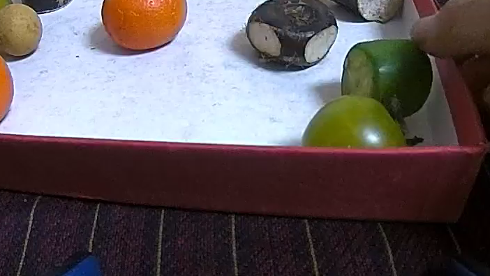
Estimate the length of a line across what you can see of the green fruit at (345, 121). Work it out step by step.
Physical span ~ 2.8 cm
Edges: (310, 121), (396, 121)
Apparent span = 396 - 310 = 86 px
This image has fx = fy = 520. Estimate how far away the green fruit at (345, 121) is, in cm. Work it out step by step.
Distance = focal length * physical span / apparent span = 520 * 2.8 / 86 = 16.9 cm
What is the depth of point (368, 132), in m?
0.160
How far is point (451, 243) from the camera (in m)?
0.161
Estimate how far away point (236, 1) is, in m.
0.297
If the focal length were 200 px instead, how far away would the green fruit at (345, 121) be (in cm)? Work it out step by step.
Distance = focal length * physical span / apparent span = 200 * 2.8 / 86 = 6.5 cm
